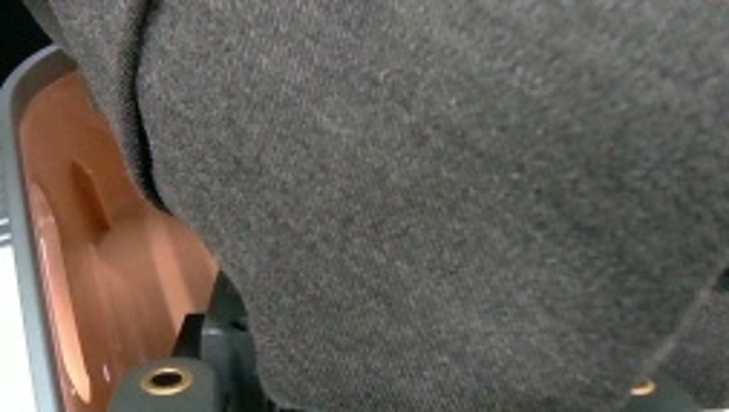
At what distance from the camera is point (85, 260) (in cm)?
24.8

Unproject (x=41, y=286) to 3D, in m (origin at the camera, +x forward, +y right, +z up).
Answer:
(0.168, -0.091, -0.023)

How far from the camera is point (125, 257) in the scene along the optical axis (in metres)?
0.27

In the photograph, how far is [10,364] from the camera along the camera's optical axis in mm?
235

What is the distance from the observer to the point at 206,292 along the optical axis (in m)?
0.26

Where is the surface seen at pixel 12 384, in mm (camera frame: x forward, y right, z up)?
(229, -137, -70)

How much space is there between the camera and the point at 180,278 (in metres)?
0.26

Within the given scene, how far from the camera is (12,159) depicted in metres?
0.20

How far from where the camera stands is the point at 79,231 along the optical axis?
25.2cm

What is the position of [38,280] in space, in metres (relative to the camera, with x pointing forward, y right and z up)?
(0.169, -0.092, -0.021)

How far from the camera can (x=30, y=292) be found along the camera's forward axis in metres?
0.16

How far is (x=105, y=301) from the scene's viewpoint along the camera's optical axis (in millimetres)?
250
